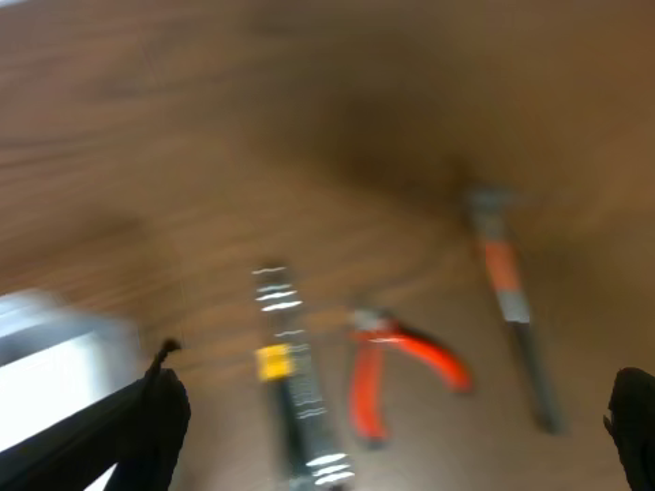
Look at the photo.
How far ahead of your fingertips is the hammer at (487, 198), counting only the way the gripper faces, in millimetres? Looks like 262 millimetres.
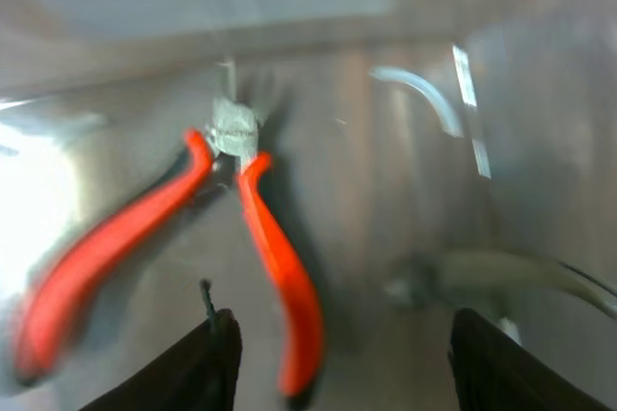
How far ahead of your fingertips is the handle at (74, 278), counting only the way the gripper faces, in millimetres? Looks like 21 millimetres.
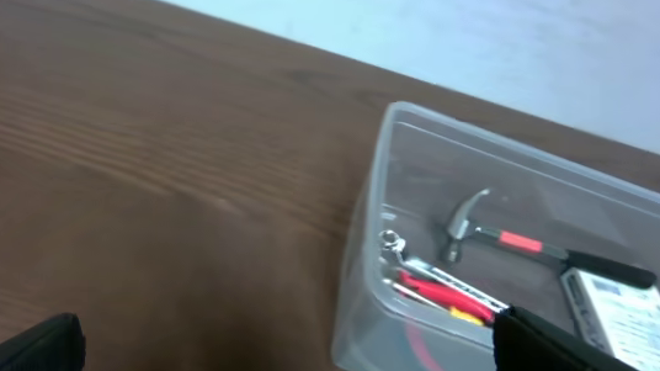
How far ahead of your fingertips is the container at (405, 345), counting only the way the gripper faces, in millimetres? Looks like 76 millimetres.
